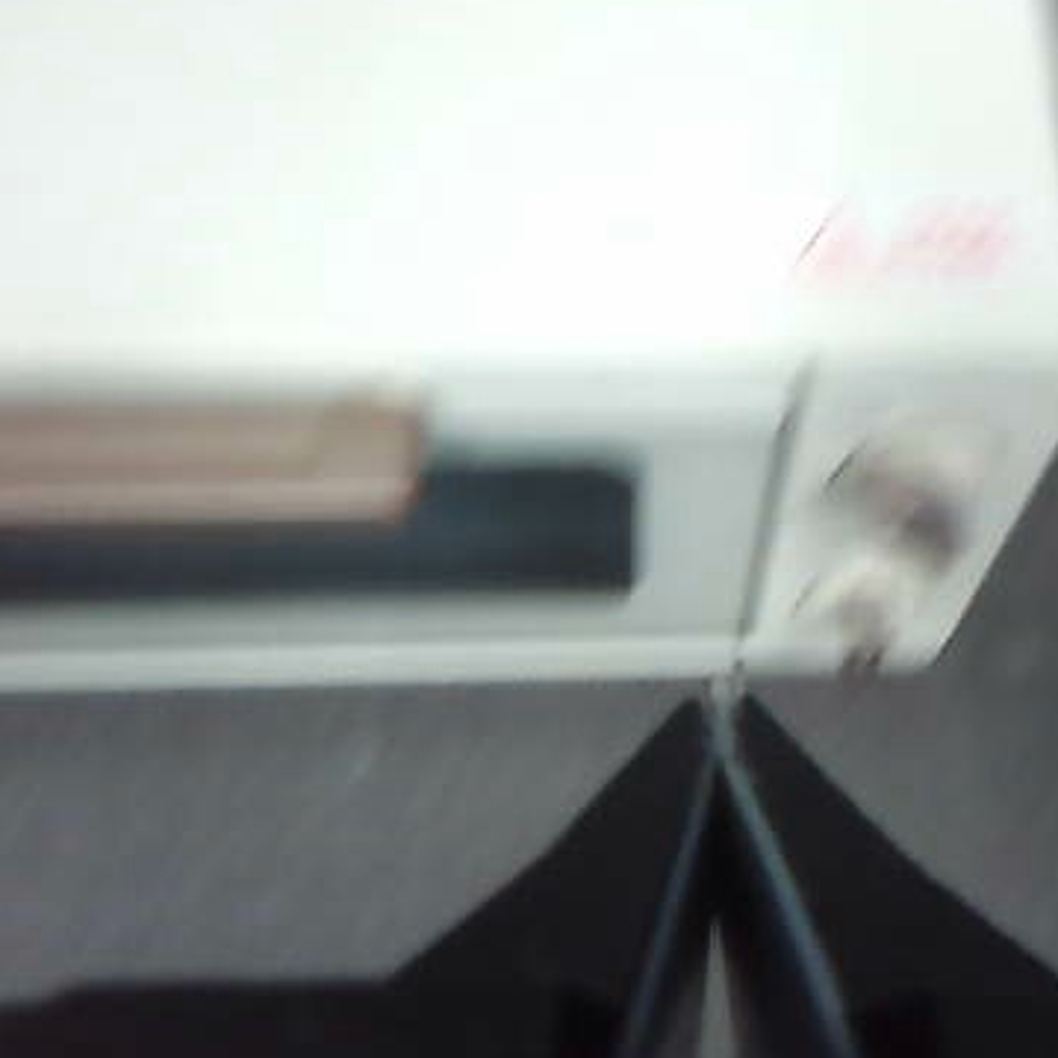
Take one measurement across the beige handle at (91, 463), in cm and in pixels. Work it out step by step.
Physical size ~ 2.6 cm
Opposite edges: (91, 399), (91, 526)
Apparent size = 526 - 399 = 127 px
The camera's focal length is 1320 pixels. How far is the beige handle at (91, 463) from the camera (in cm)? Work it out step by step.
Depth = focal length * physical size / apparent size = 1320 * 2.6 / 127 = 27.0 cm
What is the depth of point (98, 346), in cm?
26.3
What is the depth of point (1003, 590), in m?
0.474
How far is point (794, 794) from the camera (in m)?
0.106
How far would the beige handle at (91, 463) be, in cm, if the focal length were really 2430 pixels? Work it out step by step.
Depth = focal length * physical size / apparent size = 2430 * 2.6 / 127 = 49.7 cm
